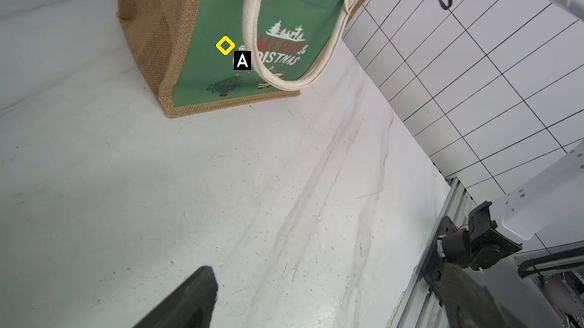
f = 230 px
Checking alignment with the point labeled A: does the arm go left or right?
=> left
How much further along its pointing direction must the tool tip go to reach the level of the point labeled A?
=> approx. 226 mm
